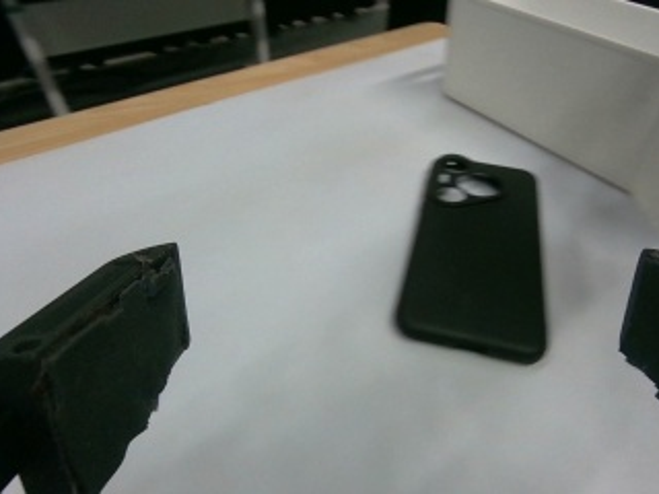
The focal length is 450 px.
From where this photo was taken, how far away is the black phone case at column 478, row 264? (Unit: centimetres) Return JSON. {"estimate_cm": 24.9}
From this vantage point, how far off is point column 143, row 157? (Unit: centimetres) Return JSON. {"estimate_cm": 34.8}
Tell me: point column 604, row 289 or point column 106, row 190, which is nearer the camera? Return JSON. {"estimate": "point column 604, row 289"}
